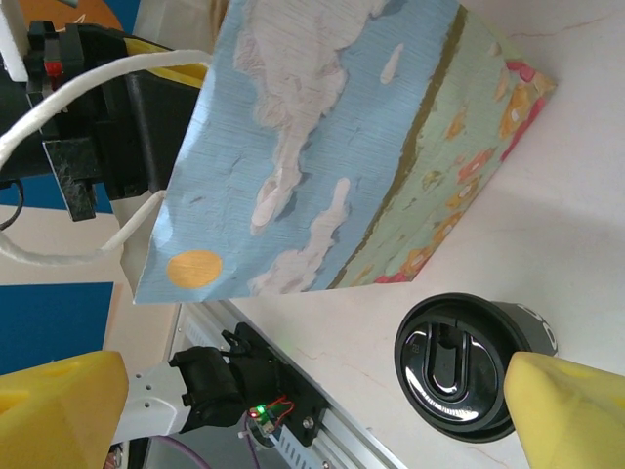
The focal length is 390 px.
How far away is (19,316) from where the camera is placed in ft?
1.919

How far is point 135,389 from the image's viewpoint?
0.394 m

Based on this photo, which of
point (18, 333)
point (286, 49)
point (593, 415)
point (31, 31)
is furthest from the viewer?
point (18, 333)

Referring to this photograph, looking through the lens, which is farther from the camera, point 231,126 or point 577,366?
point 231,126

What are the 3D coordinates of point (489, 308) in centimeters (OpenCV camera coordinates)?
(10.6, 4.3, 22.5)

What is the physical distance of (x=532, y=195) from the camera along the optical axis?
30.9 cm

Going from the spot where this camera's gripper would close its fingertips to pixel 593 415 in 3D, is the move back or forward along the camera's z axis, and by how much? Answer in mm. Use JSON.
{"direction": "back", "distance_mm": 28}

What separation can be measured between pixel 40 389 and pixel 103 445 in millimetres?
24

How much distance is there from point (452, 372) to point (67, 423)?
20.4cm

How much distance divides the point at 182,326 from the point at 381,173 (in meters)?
0.622

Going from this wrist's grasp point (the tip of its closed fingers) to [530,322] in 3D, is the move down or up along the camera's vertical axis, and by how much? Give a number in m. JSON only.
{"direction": "down", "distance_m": 0.025}

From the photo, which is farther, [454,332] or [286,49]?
[454,332]

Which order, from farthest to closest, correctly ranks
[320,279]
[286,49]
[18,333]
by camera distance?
[18,333] > [320,279] > [286,49]

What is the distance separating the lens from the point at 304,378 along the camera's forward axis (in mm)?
488

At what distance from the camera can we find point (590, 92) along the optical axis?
0.284 meters

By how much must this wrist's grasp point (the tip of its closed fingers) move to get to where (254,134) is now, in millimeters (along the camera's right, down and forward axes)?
(-27, -79, 79)

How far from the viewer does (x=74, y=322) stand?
0.642 meters

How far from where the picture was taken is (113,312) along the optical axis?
68.2 centimetres

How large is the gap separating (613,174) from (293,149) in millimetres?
239

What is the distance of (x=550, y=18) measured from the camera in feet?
1.006

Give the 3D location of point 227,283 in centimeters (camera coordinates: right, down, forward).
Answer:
(-5.0, 3.0, 23.0)

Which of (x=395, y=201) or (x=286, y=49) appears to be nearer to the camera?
(x=286, y=49)

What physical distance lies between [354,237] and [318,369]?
26.8 centimetres

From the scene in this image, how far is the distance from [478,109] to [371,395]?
308mm

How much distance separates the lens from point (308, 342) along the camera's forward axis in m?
0.491

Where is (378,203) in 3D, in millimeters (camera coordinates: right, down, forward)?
(44, -20, 250)

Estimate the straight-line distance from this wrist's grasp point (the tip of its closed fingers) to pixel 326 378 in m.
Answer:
0.396
